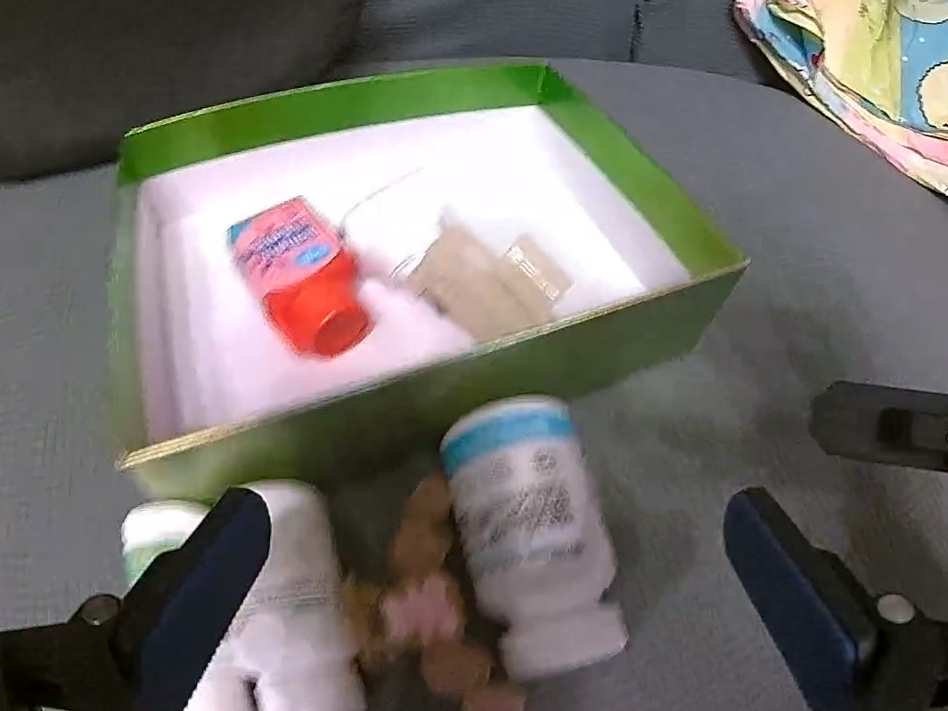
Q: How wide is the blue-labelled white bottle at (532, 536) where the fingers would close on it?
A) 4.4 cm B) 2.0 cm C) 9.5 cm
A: A
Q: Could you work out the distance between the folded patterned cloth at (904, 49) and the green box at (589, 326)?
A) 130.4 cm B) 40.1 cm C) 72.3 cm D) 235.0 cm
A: C
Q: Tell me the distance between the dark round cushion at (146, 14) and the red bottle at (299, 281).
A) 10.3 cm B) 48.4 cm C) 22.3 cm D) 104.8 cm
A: C
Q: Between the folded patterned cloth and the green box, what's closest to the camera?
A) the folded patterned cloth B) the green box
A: B
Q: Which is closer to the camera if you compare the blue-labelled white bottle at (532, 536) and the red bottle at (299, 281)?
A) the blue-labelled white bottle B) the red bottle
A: A
